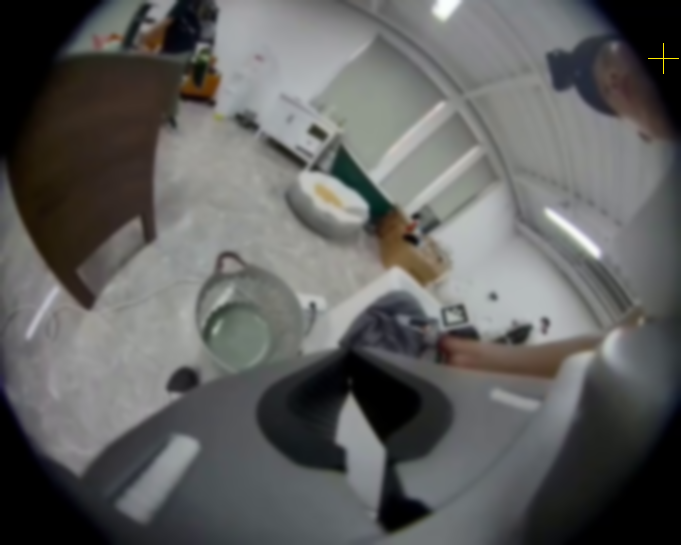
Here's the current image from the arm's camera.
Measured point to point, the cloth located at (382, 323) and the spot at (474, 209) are 368 cm apart.
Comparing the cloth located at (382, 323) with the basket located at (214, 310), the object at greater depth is the basket.
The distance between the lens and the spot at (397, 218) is 230 cm.
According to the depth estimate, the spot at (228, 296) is 53 cm from the camera.
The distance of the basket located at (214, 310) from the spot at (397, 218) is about 242 cm.
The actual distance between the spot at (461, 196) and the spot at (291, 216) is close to 331 cm.
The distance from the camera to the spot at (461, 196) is 266 cm.
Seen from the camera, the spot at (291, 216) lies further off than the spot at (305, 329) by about 48 cm.
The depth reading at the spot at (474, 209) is 261 cm.
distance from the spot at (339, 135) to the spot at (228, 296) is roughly 285 cm
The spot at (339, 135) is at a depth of 215 cm.
